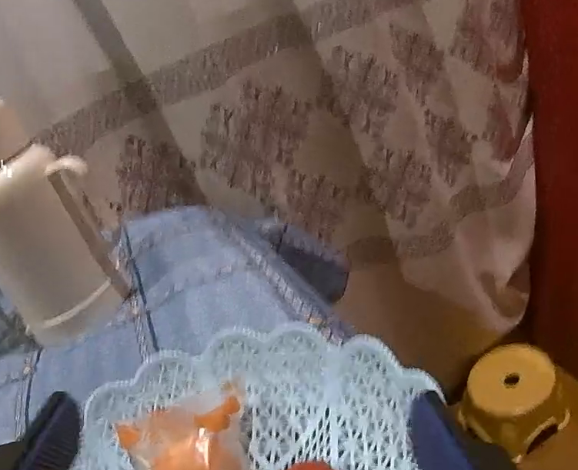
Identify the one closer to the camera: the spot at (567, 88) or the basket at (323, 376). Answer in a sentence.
For the spot at (567, 88) versus the basket at (323, 376), closer to the camera is the basket at (323, 376).
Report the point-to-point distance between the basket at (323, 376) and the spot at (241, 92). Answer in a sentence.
The distance separating the basket at (323, 376) and the spot at (241, 92) is roughly 54.8 cm.
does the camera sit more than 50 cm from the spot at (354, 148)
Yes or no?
yes
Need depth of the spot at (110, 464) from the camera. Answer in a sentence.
In camera coordinates, the spot at (110, 464) has a depth of 22.7 cm.
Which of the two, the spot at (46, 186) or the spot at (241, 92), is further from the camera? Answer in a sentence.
As for the spot at (46, 186) and the spot at (241, 92), the farther away is the spot at (241, 92).
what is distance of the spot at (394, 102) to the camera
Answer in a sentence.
Along the camera's viewing axis, the spot at (394, 102) is 70.0 cm out.
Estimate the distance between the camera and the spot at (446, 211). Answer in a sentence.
In this image, the depth of the spot at (446, 211) is roughly 80.5 cm.
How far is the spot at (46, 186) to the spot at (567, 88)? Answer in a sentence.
The vector from the spot at (46, 186) to the spot at (567, 88) has a length of 88.9 cm.
